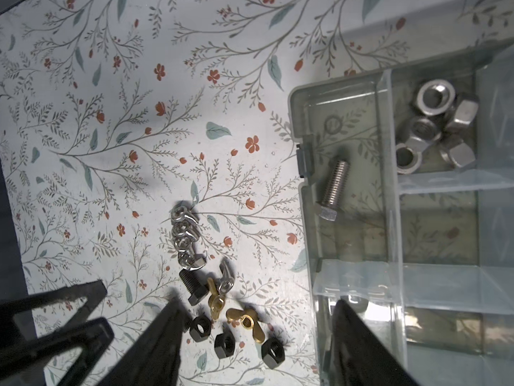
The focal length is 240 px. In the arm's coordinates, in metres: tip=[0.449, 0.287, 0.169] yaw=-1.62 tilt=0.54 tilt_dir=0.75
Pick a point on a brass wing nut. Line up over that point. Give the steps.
Brass wing nut: pixel (247, 317)
Where the gripper would land: (309, 228)
Gap right in the image ≈ -0.073 m
Gap up in the image ≈ -0.115 m
Image right, in the arm's axes = (cos(yaw), sin(yaw)) = (cos(-1.62), sin(-1.62)) = (-0.049, -0.999)
Image up, in the arm's axes = (-sin(yaw), cos(yaw)) = (0.999, -0.049)
Move = gap right × image right + gap up × image up = -0.073 × (-0.049, -0.999) + (-0.115) × (0.999, -0.049) = (-0.111, 0.079) m
Target = tip + move = (0.449, 0.287) + (-0.111, 0.079) = (0.338, 0.366) m
Length of the move = √((-0.111)² + 0.079²) = 0.136 m
Lined up already (within 0.02 m)? 0.136 ≥ 0.02, so no
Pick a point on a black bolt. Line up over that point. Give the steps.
Black bolt: pixel (197, 290)
Where the gripper would land: (309, 228)
Gap right in the image ≈ -0.134 m
Gap up in the image ≈ -0.093 m
Image right, in the arm's axes = (cos(yaw), sin(yaw)) = (cos(-1.62), sin(-1.62)) = (-0.049, -0.999)
Image up, in the arm's axes = (-sin(yaw), cos(yaw)) = (0.999, -0.049)
Move = gap right × image right + gap up × image up = -0.134 × (-0.049, -0.999) + (-0.093) × (0.999, -0.049) = (-0.086, 0.138) m
Target = tip + move = (0.449, 0.287) + (-0.086, 0.138) = (0.363, 0.425) m
Length of the move = √((-0.086)² + 0.138²) = 0.163 m
Lined up already (within 0.02 m)? 0.163 ≥ 0.02, so no
